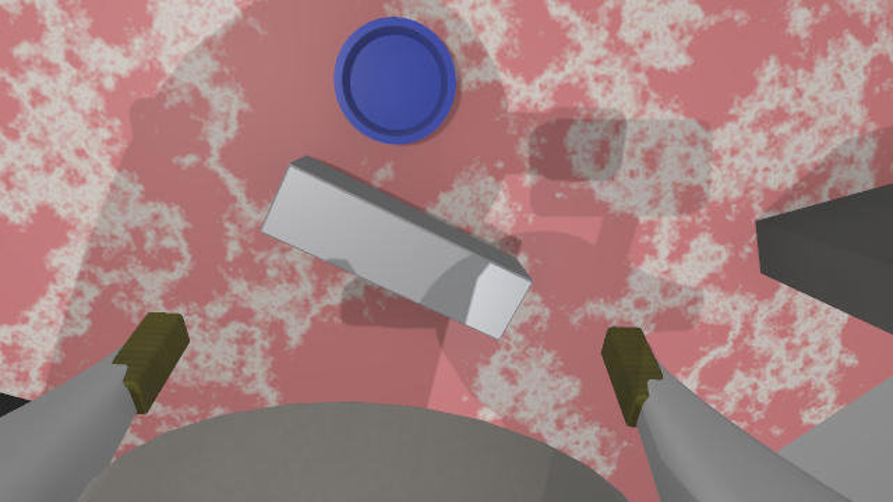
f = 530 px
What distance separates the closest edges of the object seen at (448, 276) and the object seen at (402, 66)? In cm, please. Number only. 2.0
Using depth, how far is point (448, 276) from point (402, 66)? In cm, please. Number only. 9.1
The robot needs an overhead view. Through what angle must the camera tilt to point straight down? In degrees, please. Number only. 16
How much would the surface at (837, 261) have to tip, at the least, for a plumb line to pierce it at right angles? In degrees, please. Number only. 90
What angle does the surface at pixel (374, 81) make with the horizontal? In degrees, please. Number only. 0
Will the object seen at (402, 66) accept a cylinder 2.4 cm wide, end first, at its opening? yes
